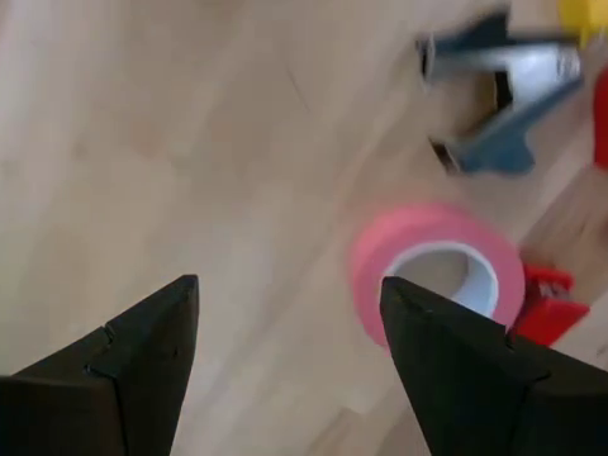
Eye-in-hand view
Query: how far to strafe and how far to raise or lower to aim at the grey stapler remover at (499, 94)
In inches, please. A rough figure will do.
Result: Correction is 3 inches right and 2 inches up.
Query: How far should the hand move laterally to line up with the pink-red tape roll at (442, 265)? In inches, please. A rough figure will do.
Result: Roughly 3 inches right for the pink-red tape roll at (442, 265).
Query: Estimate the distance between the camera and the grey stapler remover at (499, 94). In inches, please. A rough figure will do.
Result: Looks like 6 inches.
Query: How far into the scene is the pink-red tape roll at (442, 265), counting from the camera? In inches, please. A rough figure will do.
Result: Roughly 7 inches.
